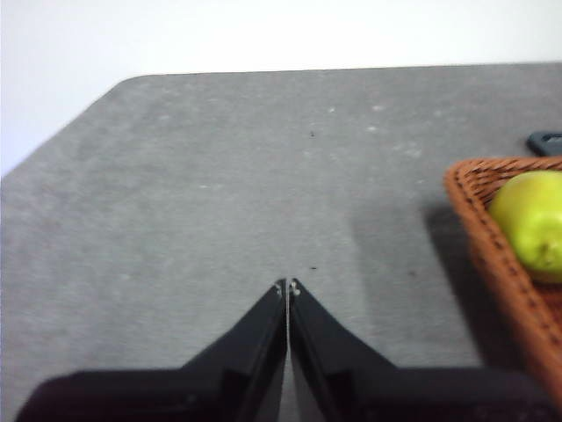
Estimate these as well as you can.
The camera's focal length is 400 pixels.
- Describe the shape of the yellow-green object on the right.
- Rounded, slightly lumpy
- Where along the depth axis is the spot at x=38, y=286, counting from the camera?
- around 30.2cm
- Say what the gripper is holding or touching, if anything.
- Nothing
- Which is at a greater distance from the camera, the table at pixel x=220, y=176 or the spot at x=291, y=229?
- the table at pixel x=220, y=176
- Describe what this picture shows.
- A black gripper is over a speckled grey surface, with a yellow-green fruit-like object in a reddish-brown container at the right edge and a small dark object behind it.
